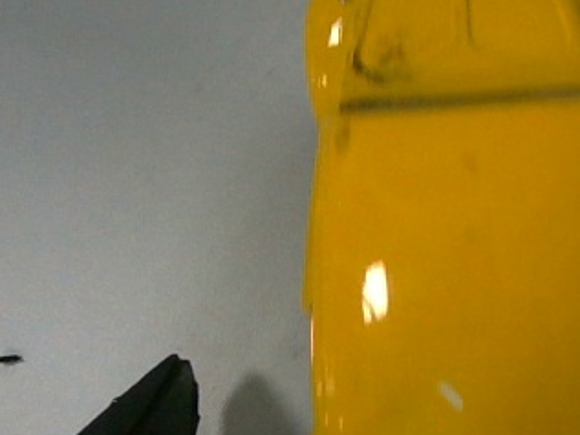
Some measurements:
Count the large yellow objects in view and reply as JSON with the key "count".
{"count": 1}

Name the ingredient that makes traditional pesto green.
Basil

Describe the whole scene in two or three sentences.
A shiny yellow object fills the right side of the view, with bright reflections on its surface and a dark line running across it near the top. The rest is a plain grey surface, with a dark pointed shape at the bottom and a small dark mark at the left edge.

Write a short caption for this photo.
Glossy yellow object on a grey surface

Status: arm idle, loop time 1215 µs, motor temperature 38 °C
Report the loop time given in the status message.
The loop time is 1215 µs.

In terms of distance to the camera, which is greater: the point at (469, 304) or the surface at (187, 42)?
The surface at (187, 42).

